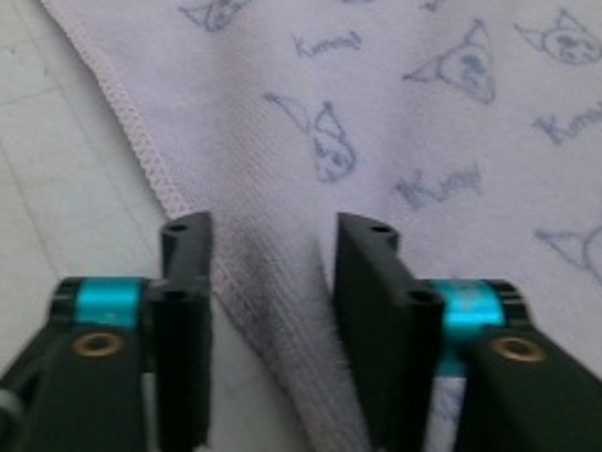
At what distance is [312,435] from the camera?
0.089 m

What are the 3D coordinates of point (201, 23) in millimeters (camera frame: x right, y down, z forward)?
(-31, -62, 162)

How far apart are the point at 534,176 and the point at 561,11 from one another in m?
0.094

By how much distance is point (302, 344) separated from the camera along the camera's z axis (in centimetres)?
9.0

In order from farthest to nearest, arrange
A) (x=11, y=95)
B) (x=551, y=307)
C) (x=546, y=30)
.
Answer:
(x=546, y=30) > (x=11, y=95) > (x=551, y=307)

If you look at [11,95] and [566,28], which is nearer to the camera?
[11,95]

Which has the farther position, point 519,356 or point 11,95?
point 11,95

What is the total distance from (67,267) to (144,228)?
0.019 metres

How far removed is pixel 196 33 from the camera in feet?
0.524

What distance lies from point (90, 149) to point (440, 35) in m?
0.118

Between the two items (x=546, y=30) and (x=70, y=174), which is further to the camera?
(x=546, y=30)

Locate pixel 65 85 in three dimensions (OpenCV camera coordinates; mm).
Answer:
(-65, -39, 141)

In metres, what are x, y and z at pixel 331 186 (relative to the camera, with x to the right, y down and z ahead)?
(0.007, -0.009, 0.125)

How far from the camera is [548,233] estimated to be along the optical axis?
132 mm

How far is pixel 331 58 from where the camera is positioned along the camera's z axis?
166mm

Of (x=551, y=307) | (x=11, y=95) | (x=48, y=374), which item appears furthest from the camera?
(x=11, y=95)

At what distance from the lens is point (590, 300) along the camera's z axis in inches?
4.71

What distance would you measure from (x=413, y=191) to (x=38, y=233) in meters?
0.087

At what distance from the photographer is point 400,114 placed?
6.04 inches

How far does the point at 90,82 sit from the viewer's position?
5.56 inches

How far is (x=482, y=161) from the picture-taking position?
0.145 metres

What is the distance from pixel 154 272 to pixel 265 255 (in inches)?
1.03

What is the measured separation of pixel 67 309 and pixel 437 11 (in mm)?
164
